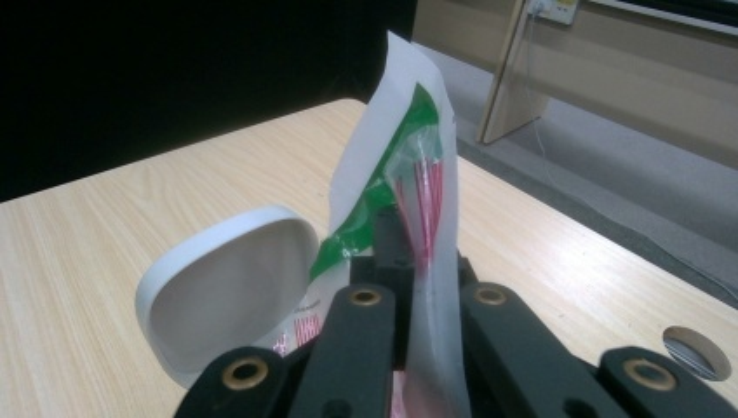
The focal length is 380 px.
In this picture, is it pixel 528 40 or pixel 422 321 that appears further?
pixel 528 40

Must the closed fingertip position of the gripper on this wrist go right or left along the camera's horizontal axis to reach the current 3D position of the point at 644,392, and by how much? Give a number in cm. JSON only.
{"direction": "right", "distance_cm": 2.9}

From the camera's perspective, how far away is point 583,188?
5.308 feet

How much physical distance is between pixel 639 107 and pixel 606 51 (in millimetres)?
232

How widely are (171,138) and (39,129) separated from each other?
0.212 meters

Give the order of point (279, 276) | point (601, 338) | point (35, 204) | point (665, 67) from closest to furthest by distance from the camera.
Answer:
point (279, 276) < point (601, 338) < point (35, 204) < point (665, 67)

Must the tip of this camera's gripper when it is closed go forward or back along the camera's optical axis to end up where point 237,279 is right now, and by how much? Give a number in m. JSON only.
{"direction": "forward", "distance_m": 0.035}

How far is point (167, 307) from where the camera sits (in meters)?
0.126

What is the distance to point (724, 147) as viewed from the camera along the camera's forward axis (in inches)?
49.17

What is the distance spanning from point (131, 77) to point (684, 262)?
1.729 metres

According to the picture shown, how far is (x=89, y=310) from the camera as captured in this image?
1.002 feet

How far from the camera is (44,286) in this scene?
1.046 feet

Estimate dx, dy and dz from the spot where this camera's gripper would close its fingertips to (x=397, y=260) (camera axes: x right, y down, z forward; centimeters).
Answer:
(-0.2, 0.5, -3.0)

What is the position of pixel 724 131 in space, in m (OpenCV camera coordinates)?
(1.164, -0.253, 1.228)

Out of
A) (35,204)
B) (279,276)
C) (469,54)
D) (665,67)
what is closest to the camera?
(279,276)

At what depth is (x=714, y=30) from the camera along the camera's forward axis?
108.8 cm

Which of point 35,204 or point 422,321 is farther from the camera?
point 35,204

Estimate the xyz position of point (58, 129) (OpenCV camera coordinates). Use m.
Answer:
(-0.504, -0.129, 0.611)

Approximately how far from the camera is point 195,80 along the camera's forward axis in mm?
750

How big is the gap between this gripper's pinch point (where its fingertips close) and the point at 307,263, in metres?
0.078

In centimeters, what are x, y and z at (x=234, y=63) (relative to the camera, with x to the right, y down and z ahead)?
(-28.3, -30.7, 79.8)

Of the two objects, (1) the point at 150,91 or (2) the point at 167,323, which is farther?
(1) the point at 150,91

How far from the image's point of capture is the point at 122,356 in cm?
27.9

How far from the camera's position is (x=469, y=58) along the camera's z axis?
1.676 meters

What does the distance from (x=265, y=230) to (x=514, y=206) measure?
376 mm

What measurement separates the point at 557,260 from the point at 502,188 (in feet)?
0.401
